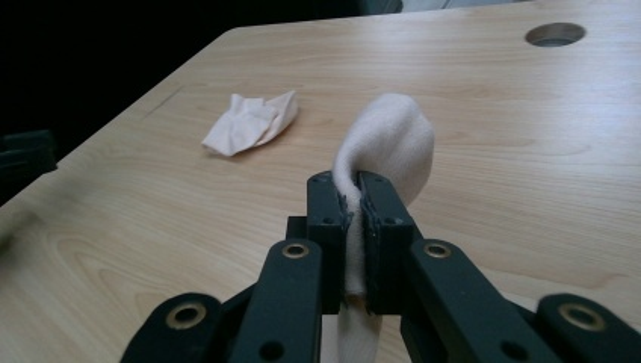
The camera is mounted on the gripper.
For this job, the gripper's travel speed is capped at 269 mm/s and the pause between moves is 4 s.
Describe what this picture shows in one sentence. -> A black robot gripper pinches a pale cloth above a light wood-grain table, with another crumpled pale cloth lying further back.
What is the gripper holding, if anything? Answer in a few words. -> A pale cloth.
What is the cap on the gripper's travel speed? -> The travel speed is capped at 269 mm/s.
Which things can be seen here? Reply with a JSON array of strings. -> ["black gripper", "pale cloth held in the gripper", "crumpled pale cloth on the table", "wood-grain table", "round hole in the table"]
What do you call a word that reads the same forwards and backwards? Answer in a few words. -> A palindrome.
Which of the two, the spot at [393, 40] or the fabric near [386, 148], is further from the camera? -> spot at [393, 40]
